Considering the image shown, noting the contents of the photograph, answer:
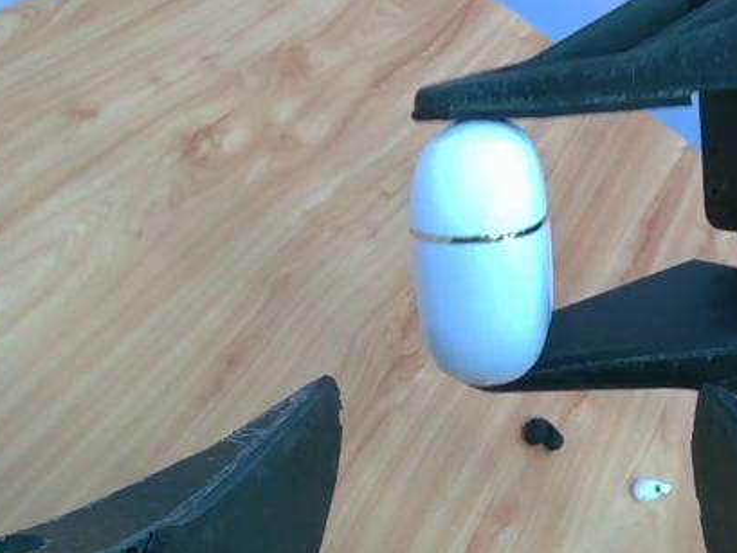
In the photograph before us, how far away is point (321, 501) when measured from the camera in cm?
13.7

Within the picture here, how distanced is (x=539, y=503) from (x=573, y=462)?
0.042m

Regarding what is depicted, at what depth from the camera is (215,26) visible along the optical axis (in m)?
0.611

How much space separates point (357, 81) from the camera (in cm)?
62.9

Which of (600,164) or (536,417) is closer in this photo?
(536,417)

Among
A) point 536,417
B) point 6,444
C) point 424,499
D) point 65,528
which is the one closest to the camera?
point 65,528

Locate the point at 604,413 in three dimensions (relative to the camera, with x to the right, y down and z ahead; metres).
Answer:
(0.163, 0.095, 0.520)

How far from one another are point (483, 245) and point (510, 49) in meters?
0.647

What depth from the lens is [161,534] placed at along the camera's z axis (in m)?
0.082

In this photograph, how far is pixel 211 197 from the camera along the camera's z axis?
20.53 inches

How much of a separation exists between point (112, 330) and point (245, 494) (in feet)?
1.221

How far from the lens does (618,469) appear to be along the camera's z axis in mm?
497

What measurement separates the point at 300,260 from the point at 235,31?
8.11 inches

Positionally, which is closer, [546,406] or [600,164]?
[546,406]

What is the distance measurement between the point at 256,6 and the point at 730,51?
56.3cm

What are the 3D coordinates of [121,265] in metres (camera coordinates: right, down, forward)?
(-0.136, -0.005, 0.475)

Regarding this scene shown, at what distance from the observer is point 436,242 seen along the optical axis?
123 mm

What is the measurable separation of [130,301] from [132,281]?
0.51 inches

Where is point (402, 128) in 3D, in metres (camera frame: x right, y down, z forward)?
(0.029, -0.114, 0.615)

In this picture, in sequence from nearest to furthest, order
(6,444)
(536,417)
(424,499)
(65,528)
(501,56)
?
(65,528) → (6,444) → (424,499) → (536,417) → (501,56)

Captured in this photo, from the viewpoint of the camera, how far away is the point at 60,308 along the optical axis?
0.450 m

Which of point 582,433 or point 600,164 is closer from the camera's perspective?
point 582,433

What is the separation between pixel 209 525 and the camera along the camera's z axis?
0.289 feet
